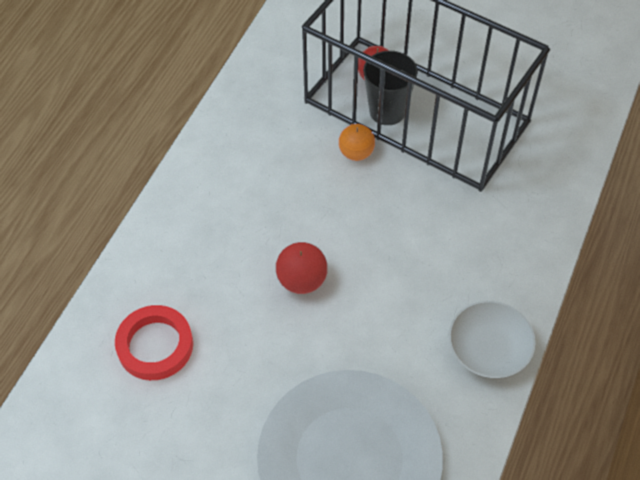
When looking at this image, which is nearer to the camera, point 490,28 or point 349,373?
point 349,373

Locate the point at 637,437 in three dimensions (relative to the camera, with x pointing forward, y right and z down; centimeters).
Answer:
(196.6, 62.6, 39.0)

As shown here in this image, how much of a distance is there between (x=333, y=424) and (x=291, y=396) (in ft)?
0.23

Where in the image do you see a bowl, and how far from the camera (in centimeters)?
(492,339), 146.8 centimeters

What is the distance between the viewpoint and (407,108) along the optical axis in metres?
1.56

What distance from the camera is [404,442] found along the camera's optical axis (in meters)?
1.38

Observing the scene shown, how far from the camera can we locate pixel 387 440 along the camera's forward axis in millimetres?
1385

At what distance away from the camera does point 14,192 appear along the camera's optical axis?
2.63 m

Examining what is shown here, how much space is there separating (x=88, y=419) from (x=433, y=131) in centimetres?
68.0

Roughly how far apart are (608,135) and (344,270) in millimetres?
519

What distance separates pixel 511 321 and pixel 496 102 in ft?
1.38

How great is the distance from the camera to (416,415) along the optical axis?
1.40m

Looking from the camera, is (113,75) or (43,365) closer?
(43,365)

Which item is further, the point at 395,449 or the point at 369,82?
the point at 369,82

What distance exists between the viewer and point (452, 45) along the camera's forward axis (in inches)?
70.43

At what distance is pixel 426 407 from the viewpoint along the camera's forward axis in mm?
1416

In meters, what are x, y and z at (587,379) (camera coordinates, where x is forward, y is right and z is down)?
(2.328, 0.625, 0.326)

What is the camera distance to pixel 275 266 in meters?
1.50
